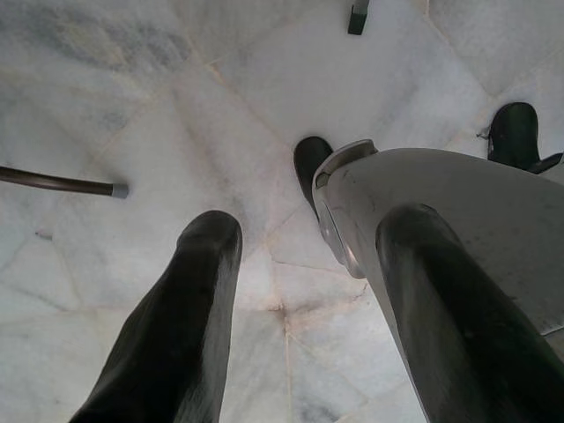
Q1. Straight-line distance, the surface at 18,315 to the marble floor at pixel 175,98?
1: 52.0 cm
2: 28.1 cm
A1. 1

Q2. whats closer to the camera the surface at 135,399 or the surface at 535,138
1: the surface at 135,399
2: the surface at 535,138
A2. 1

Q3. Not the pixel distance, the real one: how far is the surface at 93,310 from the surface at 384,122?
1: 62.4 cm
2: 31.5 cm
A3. 1

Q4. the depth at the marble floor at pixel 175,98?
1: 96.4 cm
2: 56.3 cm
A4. 2

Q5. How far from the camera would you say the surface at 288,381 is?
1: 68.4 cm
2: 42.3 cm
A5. 1

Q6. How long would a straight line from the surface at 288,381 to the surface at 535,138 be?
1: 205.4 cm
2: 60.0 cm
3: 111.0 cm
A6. 2

